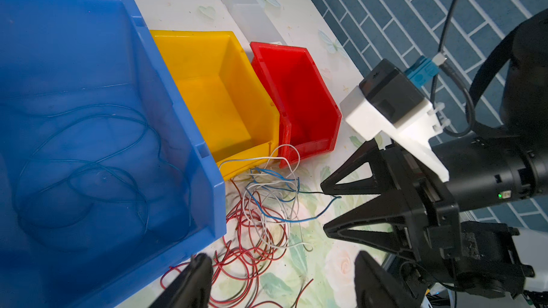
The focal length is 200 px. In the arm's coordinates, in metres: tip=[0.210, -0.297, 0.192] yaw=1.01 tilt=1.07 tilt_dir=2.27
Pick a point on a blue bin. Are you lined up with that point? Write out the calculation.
Blue bin: at (202, 148)
Going straight down, the gripper lands at: (206, 262)
Offset right in the image ≈ -0.038 m
Offset up in the image ≈ 0.075 m
Image right, in the arm's axes = (cos(yaw), sin(yaw)) = (cos(1.01), sin(1.01)) = (0.532, 0.847)
Image up, in the arm's axes = (-sin(yaw), cos(yaw)) = (-0.847, 0.532)
Move = offset right × image right + offset up × image up = -0.038 × (0.532, 0.847) + 0.075 × (-0.847, 0.532) = (-0.084, 0.008) m
Goal = tip + move = (0.210, -0.297) + (-0.084, 0.008) = (0.126, -0.289) m
Distance to move = √((-0.084)² + 0.008²) = 0.084 m
Lined up (within 0.02 m)? 0.084 ≥ 0.02, so no
